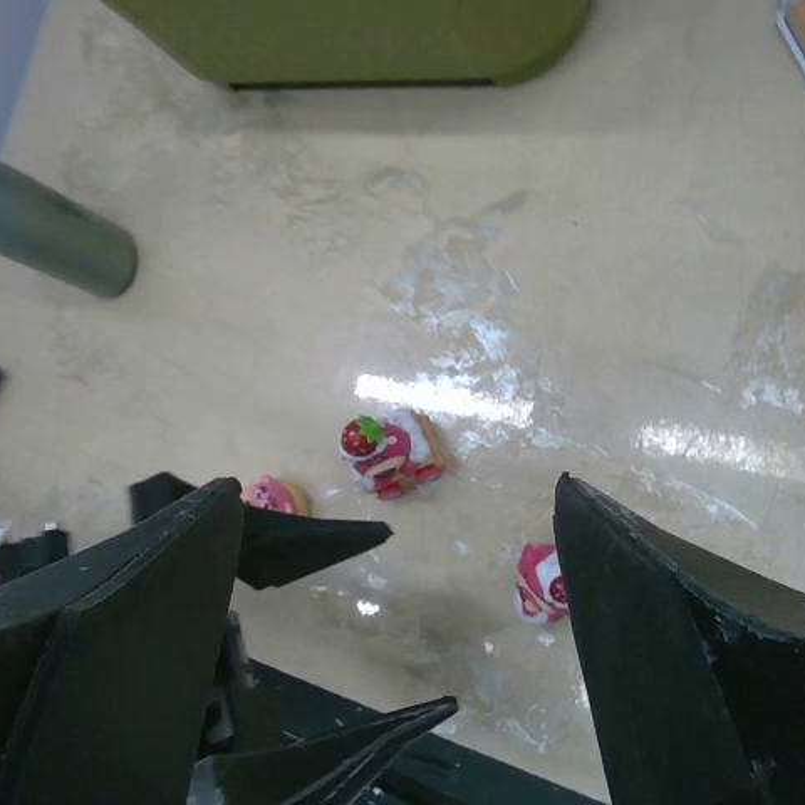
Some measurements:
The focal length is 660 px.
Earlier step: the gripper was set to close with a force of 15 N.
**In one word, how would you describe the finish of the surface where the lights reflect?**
Glossy

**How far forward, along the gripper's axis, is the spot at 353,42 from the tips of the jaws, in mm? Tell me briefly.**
375 mm forward.

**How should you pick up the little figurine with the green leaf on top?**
Grip it gently around its body so the small decorations aren't damaged.

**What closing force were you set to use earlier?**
The gripper was set to close with a force of 15 N.

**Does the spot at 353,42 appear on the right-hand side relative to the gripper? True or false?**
False

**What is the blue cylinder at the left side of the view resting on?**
The cylinder is green, not blue.

